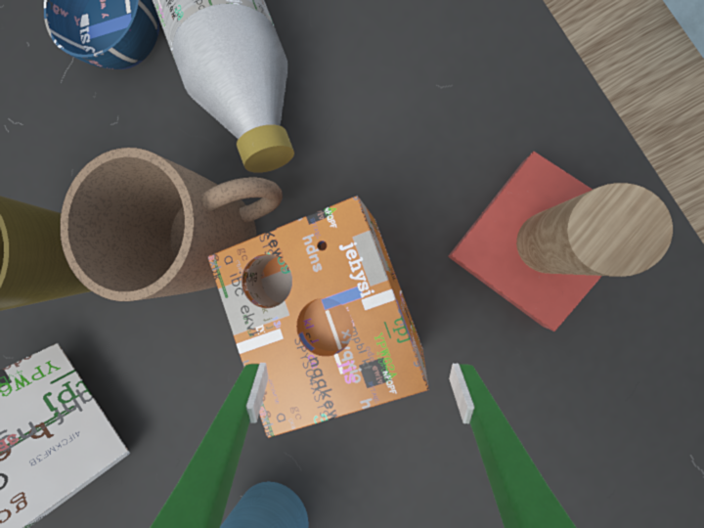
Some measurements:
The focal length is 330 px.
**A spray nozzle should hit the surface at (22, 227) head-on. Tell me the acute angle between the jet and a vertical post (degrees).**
83°

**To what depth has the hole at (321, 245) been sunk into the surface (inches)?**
0.3 inches

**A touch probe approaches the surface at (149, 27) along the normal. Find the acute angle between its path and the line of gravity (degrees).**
74°

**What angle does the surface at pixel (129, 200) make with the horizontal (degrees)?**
88°

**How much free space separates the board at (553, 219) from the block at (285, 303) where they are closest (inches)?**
1.4 inches

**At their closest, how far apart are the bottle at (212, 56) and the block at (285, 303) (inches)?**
2.0 inches

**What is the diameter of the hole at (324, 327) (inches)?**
1.0 inches

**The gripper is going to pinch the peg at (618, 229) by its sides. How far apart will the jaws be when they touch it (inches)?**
1.3 inches

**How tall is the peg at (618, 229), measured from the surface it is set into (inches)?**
2.4 inches

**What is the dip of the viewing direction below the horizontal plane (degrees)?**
80°

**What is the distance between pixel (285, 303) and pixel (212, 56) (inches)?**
5.2 inches

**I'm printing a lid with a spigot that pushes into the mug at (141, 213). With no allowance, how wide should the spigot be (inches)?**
2.6 inches

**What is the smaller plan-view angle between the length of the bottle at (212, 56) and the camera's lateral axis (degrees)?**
68°

